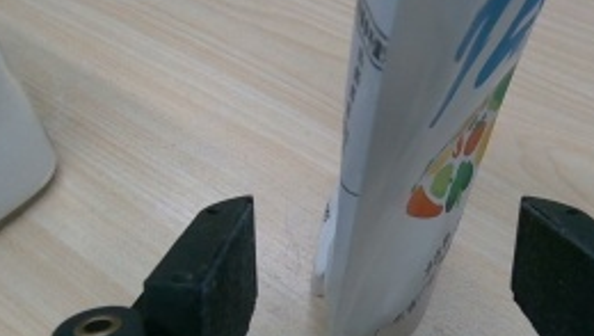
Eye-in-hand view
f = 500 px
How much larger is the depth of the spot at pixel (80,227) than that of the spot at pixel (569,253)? 9.8 centimetres
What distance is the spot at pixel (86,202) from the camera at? 18.3 centimetres
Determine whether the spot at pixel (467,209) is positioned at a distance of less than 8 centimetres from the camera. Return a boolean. False
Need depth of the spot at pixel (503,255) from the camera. 16.9 centimetres
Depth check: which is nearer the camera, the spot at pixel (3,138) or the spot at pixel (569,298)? The spot at pixel (569,298)
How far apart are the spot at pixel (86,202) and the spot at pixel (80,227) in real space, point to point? 1.1 centimetres
